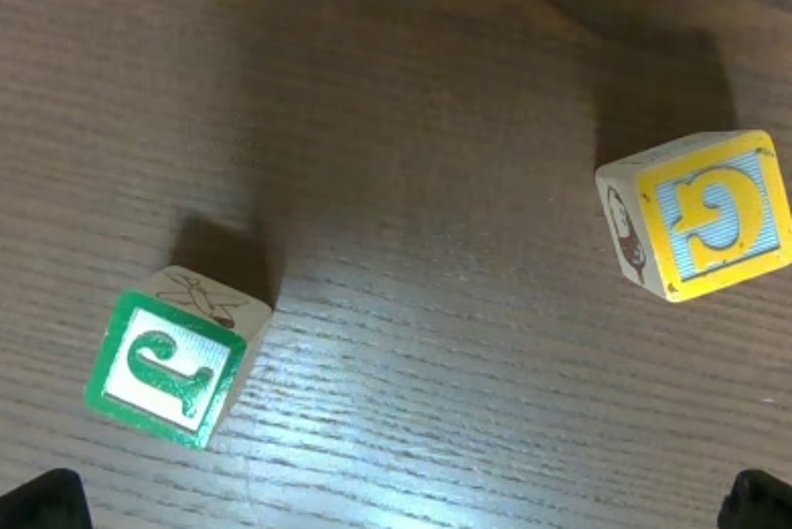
Operator: After turning the printed photo 360 degrees, which side of the yellow-faced cube at (693, 193) is the green-faced cube at (185, 333) on, left or right?
A: left
B: right
Robot: A
Operator: If the green-faced cube at (185, 333) stays put and the yellow-faced cube at (693, 193) is nudged sideways toward it, is the yellow-faced cube at (693, 193) nudged left or right?
A: right
B: left
Robot: B
Operator: If this photo were rotated 180 degrees, which would then sit nearer the bottom edge, the yellow-faced cube at (693, 193) or the green-faced cube at (185, 333)?
A: the yellow-faced cube
B: the green-faced cube
Robot: A
